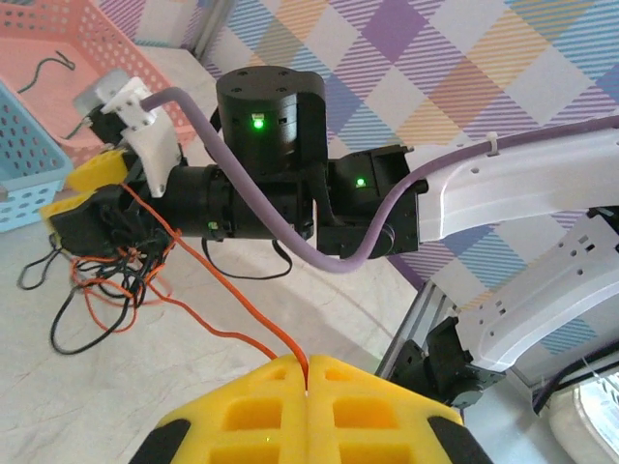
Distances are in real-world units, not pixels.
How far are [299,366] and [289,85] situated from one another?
19.1 centimetres

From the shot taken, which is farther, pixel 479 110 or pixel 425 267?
pixel 425 267

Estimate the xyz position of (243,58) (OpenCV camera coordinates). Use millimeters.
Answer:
(-135, -390, 843)

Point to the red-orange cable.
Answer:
(233, 291)

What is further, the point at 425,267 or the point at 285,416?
the point at 425,267

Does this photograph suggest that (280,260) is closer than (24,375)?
No

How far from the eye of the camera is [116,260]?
0.959 feet

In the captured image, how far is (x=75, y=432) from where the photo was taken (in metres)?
0.30

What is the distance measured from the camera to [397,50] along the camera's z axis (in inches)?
27.13

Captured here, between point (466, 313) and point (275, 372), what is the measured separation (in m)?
0.43

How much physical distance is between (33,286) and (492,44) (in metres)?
0.72

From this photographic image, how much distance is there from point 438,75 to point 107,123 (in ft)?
1.98

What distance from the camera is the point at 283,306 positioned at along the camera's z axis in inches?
20.06

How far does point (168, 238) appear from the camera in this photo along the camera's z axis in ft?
0.96

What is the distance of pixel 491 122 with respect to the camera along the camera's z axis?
65.3 cm

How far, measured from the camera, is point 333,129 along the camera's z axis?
2.611 ft

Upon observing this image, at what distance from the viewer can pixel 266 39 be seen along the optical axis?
0.80m

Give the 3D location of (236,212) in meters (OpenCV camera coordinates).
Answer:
(-0.049, -0.015, 0.275)
